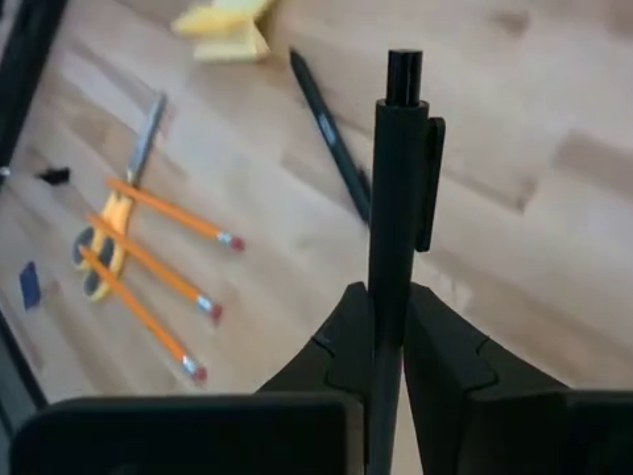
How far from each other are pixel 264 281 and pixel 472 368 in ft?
0.76

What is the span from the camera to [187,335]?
0.33 metres

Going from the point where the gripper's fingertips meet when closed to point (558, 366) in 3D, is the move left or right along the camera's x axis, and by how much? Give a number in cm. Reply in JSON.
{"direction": "right", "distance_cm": 8.6}

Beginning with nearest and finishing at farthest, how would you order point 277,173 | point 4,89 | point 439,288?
point 439,288 → point 277,173 → point 4,89

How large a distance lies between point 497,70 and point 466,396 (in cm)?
19.4

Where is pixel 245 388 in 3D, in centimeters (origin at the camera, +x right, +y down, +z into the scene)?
(-4.6, 9.9, 28.8)

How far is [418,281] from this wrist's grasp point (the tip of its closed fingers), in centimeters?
12.1

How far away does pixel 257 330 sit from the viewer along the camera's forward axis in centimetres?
28.8

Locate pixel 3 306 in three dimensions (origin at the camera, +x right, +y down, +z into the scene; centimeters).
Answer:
(-36.0, 8.0, 52.5)

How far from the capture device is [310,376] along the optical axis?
0.207 ft

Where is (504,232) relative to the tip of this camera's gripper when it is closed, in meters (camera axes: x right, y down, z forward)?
(0.070, -0.020, 0.092)

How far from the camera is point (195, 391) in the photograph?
0.32m

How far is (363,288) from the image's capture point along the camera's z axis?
102 mm

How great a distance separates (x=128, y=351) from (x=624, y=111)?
0.38 meters

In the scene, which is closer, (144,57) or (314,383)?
(314,383)

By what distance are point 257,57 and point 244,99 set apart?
0.103 ft

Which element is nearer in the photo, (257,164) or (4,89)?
(257,164)

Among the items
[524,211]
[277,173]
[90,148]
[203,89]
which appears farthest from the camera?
[90,148]

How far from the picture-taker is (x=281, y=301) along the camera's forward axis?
0.28 m

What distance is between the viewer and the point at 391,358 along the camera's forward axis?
0.345 ft

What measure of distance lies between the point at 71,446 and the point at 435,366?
0.06 m

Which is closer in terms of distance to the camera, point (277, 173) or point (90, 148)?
point (277, 173)

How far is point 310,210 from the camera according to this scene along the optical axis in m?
0.27

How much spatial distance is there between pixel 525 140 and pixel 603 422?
0.623 ft

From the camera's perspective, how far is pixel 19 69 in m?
0.53

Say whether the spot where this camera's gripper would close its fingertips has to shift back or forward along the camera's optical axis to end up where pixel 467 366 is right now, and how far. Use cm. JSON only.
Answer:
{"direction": "back", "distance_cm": 4.1}

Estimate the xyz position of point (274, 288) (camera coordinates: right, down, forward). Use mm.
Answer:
(-26, 33, 283)
